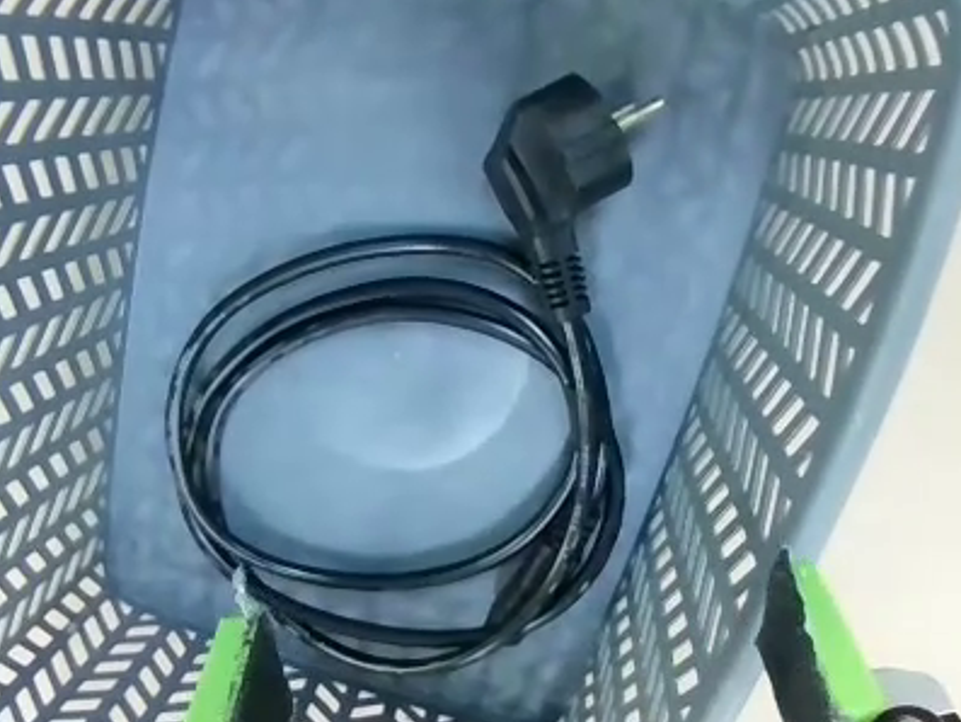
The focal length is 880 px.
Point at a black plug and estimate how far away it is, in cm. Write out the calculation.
Pixel: (560, 158)
Endpoints: (486, 163), (595, 202)
Size in the image = sqrt((595 - 486)**2 + (202 - 163)**2) = 116 px
Physical size ~ 3.3 cm
Depth = focal length * physical size / size in the image = 880 * 3.3 / 116 = 25.0 cm
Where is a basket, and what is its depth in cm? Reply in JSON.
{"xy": [59, 144], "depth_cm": 23.7}
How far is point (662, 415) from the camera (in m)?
0.29
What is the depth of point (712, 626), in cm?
20.4
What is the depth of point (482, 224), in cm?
27.9
